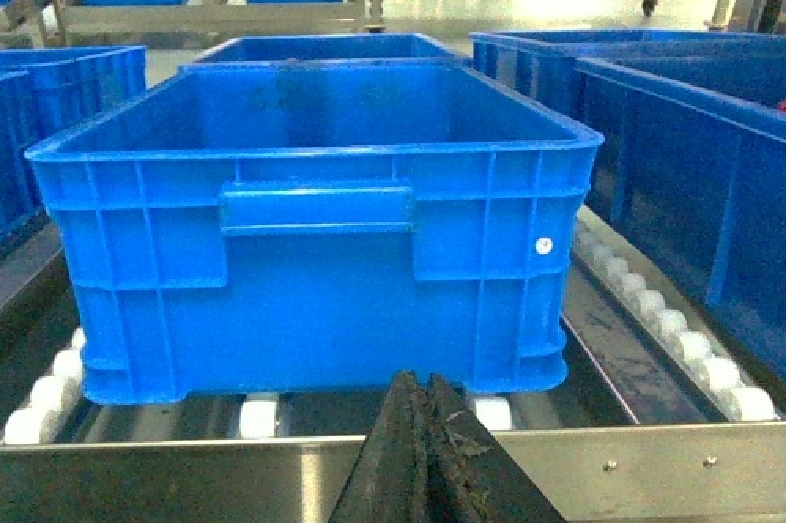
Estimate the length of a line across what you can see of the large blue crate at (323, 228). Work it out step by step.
Physical size ≈ 28.9 cm
Opposite edges: (63, 237), (573, 221)
Size in pixels = √((573 - 63)² + (237 - 221)²) = 510 px
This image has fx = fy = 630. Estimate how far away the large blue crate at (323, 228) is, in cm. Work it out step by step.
Depth = focal length · physical size / size in pixels = 630 · 28.9 / 510 = 35.7 cm
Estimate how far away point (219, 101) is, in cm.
72.2
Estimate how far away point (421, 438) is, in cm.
8.2
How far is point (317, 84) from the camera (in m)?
0.719
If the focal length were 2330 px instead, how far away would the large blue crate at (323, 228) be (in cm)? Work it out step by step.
Depth = focal length · physical size / size in pixels = 2330 · 28.9 / 510 = 132.0 cm
